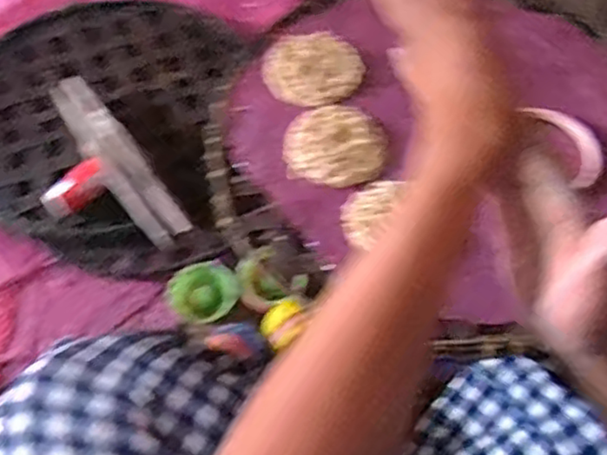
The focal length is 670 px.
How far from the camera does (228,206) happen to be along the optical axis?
52.3cm

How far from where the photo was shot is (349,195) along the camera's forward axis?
1.726ft

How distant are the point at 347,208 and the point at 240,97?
0.483 feet

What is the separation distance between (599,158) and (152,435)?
392mm

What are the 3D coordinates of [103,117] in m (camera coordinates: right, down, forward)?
(-0.213, -0.120, 0.713)

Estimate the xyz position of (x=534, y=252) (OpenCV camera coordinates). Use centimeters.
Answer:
(12.0, 1.2, 34.6)

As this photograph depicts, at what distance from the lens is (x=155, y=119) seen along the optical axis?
80.6 cm

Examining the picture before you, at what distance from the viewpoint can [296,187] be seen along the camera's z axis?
0.531m

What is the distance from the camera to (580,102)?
0.555 metres

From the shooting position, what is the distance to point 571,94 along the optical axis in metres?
0.557

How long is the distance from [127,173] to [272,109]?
193 millimetres

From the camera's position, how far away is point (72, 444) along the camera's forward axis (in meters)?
0.444

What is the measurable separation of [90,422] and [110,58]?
0.527 meters

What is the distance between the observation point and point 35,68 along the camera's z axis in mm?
833

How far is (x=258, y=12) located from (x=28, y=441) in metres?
0.633

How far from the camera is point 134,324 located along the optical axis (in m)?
0.698

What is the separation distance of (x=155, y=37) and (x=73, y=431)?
0.542 metres

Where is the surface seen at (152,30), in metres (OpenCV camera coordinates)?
(-0.194, -0.255, 0.843)
